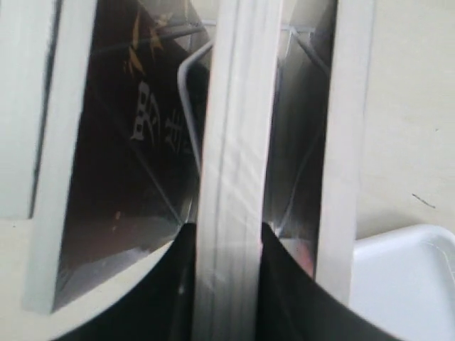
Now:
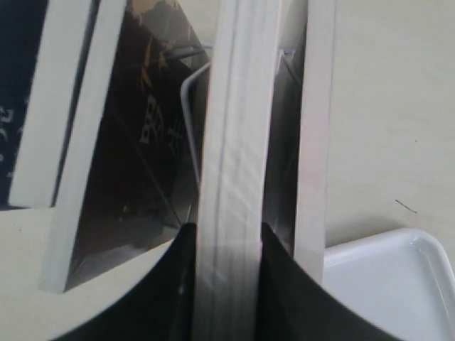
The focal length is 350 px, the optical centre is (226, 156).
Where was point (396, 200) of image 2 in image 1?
[412, 194]
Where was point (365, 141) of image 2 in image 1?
[380, 130]
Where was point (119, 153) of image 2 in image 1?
[106, 153]
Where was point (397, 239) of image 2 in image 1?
[413, 235]
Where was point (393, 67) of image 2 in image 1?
[412, 49]
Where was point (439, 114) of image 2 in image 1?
out of view
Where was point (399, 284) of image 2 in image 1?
[415, 283]
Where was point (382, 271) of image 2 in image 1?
[397, 270]
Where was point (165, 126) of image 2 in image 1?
[161, 118]
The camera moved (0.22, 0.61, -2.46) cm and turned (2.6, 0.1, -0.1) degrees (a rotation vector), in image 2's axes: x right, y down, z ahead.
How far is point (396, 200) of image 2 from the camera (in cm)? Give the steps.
Match in image 1: (412, 194)
Lens distortion: small
Corrected for the turn = (412, 194) rotated by (-2.6, -0.1, 0.1) degrees = (412, 210)
Shift in x = 412 - 396 = 16 px
Pixels from centre = 412 - 226 = 186 px
Depth = (focal length * move right - pixels from centre * move ahead) / shift = (350 * 0.22 - 186 * (-2.46)) / 16 = (77 - (-457.56)) / 16 = 534.56 / 16 = 33.4 cm
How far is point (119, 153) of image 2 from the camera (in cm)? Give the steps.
Match in image 1: (106, 153)
Lens distortion: small
Corrected for the turn = (106, 153) rotated by (-2.6, -0.1, 0.1) degrees = (105, 169)
Shift in y = 169 - 153 = 16 px
Pixels from centre = 169 - 156 = 13 px
Depth = (focal length * move down - pixels from centre * move ahead) / shift = (350 * 0.61 - 13 * (-2.46)) / 16 = (213.5 - (-31.98)) / 16 = 245.48 / 16 = 15.3 cm
